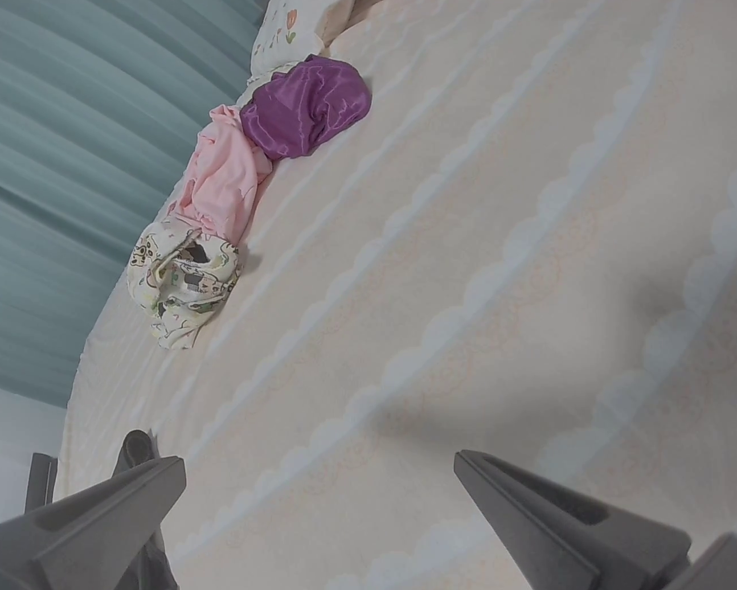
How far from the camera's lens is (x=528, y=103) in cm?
17.2

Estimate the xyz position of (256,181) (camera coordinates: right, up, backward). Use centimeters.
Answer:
(-13.7, 14.5, -34.2)

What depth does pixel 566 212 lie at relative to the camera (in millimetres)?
133

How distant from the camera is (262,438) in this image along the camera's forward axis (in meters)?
0.179

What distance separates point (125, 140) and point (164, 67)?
1.352ft

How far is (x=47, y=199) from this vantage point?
3.077 ft

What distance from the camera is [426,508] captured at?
11.0 cm

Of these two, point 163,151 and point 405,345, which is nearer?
point 405,345

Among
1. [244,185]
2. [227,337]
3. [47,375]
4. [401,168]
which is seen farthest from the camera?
[47,375]

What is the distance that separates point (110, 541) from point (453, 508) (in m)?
0.121

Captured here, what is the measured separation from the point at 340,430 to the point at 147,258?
401 mm

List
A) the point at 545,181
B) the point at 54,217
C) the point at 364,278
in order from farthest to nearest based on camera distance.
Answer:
the point at 54,217, the point at 364,278, the point at 545,181

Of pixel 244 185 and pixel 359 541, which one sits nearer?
pixel 359 541

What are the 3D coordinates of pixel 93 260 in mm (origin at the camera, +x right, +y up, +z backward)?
(-1576, 232, -1252)

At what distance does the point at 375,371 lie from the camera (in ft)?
0.516

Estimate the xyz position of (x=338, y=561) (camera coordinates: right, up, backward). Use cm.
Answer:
(-0.9, -13.1, -11.3)

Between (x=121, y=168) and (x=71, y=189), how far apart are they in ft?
1.010

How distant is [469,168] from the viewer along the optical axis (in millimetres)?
180

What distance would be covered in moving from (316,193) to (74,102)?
1622mm

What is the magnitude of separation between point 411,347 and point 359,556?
0.108 metres

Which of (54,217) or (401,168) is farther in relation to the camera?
(54,217)

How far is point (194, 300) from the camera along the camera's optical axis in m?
0.265

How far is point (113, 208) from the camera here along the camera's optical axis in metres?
1.191
